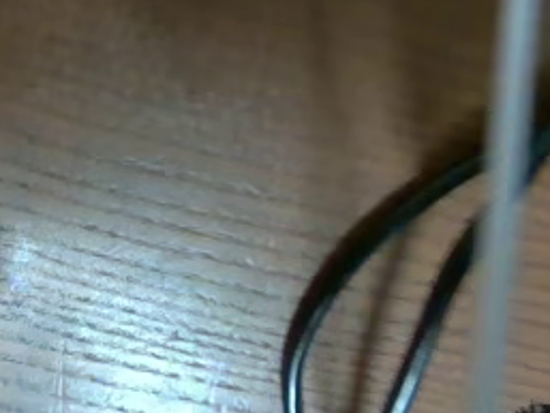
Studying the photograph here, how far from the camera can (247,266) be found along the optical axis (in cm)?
13.8

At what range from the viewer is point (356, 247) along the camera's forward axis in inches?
5.54

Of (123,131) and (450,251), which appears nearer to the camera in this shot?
(123,131)

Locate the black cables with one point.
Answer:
(294, 381)

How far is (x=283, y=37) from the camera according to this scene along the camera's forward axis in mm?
125

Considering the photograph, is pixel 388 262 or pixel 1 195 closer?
pixel 1 195

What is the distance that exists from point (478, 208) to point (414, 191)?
14 mm

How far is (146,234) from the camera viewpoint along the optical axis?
0.132 metres

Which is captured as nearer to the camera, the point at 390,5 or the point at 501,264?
the point at 390,5

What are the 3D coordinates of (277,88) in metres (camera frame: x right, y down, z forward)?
(0.000, -0.021, 0.128)

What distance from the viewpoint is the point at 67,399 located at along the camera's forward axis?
140 mm

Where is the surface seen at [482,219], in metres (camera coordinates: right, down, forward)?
(0.040, 0.003, 0.145)

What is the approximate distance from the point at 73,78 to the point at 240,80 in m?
0.030

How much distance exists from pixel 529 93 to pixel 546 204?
0.076 ft

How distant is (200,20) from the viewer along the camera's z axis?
0.121 m

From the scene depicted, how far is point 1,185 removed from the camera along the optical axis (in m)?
0.123

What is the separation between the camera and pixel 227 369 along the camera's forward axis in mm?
145

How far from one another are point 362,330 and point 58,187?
0.225ft

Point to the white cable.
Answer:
(503, 200)
